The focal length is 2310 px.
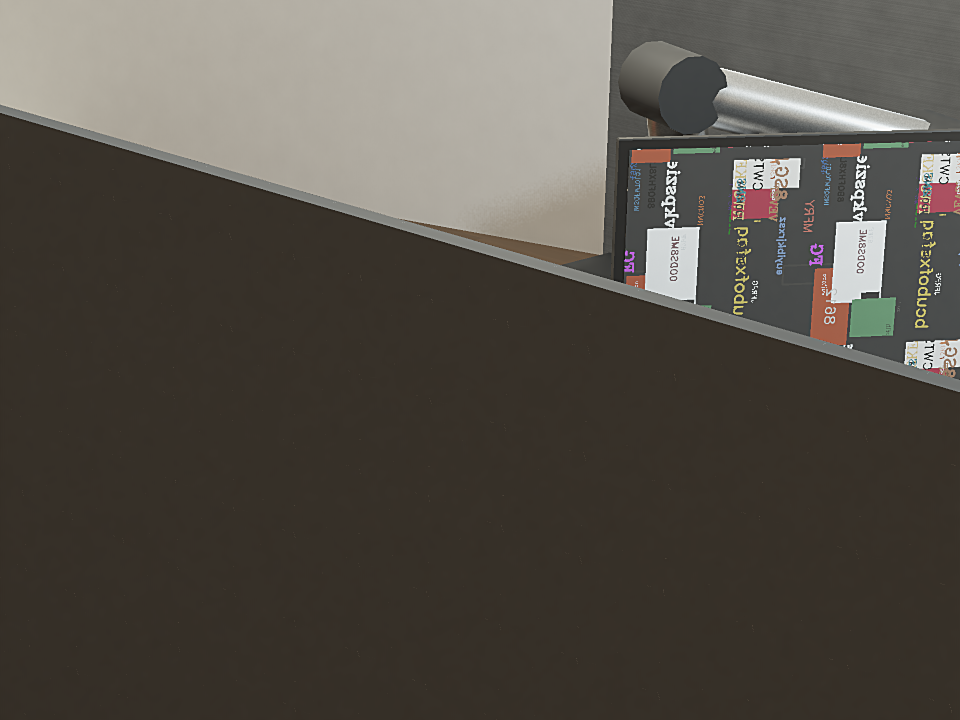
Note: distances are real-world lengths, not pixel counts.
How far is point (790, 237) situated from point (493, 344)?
1.176 ft

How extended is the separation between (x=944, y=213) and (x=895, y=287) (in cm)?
7.5

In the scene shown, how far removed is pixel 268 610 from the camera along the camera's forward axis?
196.0 centimetres

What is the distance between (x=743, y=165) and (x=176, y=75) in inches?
201.55

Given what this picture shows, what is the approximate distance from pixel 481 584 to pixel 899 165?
51.4 centimetres

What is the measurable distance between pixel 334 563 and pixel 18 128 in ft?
1.696

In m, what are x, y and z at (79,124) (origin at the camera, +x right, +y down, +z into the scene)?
(-1.229, -0.723, 7.103)

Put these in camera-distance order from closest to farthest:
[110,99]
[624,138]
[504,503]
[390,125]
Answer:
[504,503] < [624,138] < [390,125] < [110,99]

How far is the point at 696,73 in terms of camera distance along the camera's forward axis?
2.217m

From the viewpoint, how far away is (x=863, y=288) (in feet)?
6.439

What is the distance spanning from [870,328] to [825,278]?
64 mm

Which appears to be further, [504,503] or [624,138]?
[624,138]

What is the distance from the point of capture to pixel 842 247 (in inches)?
76.64

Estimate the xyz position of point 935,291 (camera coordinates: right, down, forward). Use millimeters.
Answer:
(389, -59, 1978)

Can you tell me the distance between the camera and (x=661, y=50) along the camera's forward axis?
2.247 meters

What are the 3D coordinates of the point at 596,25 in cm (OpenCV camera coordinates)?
(30.6, -87.7, 607.2)

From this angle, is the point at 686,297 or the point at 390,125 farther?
the point at 390,125

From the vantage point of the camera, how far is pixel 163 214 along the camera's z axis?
1.951m

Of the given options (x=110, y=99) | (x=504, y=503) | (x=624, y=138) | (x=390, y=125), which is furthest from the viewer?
(x=110, y=99)

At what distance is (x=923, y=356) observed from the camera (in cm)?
199.5

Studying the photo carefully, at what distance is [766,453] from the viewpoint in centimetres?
152.6

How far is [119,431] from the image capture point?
2.065 metres

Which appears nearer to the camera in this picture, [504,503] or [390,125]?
[504,503]
